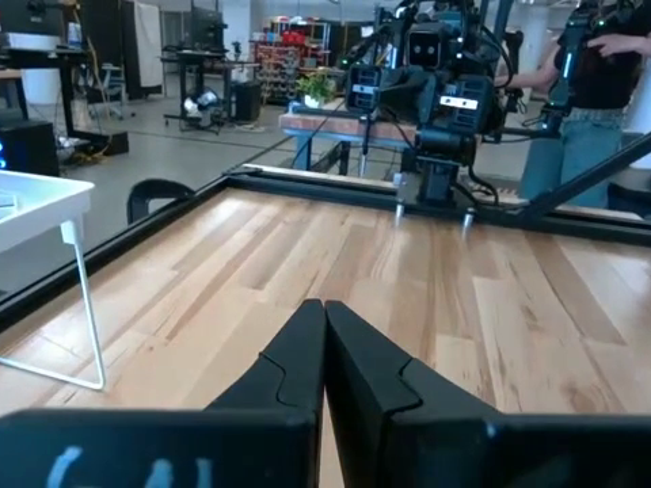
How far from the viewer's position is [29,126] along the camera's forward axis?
309.0 cm

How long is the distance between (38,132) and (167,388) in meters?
3.654

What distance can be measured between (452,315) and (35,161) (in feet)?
12.086

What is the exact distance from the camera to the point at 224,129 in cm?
496.7

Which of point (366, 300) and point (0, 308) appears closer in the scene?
point (0, 308)

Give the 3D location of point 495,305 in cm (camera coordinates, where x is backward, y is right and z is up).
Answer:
(-48.6, 18.1, -6.6)

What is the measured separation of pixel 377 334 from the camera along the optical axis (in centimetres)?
8.6

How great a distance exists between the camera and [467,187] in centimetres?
77.0

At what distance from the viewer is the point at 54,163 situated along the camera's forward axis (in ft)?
11.030

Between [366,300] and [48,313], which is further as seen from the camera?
[366,300]

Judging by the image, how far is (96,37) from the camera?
395.7 cm

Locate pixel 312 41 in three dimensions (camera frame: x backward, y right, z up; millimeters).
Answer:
(-4406, -137, 2027)

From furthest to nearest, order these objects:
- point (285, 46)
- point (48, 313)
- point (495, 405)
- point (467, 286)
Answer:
point (285, 46) > point (467, 286) > point (48, 313) > point (495, 405)

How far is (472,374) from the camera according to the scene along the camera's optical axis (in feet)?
1.223

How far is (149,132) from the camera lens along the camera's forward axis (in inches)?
191.48

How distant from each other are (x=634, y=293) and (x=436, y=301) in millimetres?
253

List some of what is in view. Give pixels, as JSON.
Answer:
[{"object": "person", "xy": [612, 61]}]

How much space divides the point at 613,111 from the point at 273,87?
11.862 feet
